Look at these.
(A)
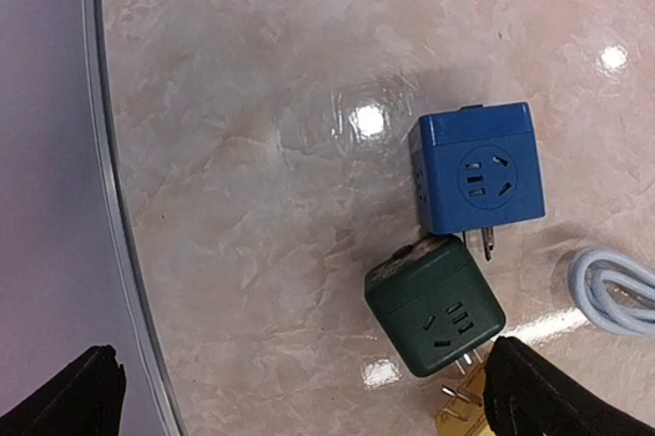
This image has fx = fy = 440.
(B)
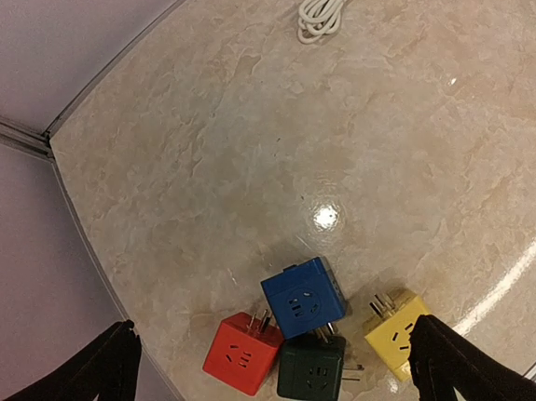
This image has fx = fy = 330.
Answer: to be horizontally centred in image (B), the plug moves left.
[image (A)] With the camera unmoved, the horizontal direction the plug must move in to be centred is left.
